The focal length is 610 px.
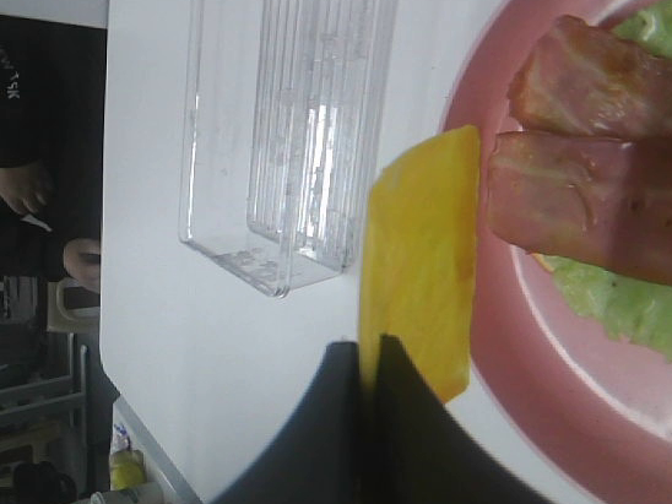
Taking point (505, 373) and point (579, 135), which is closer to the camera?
point (579, 135)

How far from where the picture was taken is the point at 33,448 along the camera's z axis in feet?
10.811

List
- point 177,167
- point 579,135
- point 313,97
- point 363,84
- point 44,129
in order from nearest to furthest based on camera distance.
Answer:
point 579,135
point 363,84
point 313,97
point 177,167
point 44,129

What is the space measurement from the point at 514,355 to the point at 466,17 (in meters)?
0.159

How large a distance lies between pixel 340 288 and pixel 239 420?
177mm

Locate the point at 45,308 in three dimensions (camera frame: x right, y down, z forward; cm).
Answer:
(-110.1, 21.2, 239.6)

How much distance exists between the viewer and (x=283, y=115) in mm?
412

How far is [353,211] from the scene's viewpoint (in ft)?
1.186

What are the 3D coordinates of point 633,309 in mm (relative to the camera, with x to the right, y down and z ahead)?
(100, 19, 205)

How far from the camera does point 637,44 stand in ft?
0.657

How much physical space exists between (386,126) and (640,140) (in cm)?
15.9

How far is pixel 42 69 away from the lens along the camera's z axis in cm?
99.1

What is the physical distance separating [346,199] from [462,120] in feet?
0.395

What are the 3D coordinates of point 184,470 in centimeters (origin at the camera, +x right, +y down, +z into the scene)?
(-13.9, 20.1, 58.4)

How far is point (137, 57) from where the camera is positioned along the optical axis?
61.3cm

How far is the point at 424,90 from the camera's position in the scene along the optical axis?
31.2cm

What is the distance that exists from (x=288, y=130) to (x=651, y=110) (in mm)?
254

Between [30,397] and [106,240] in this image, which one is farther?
[30,397]

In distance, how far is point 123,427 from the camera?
0.706m

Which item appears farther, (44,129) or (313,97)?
(44,129)

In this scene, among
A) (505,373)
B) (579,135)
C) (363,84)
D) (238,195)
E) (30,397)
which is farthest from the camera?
(30,397)

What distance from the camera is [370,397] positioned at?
9.9cm

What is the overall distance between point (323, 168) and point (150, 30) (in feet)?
1.017
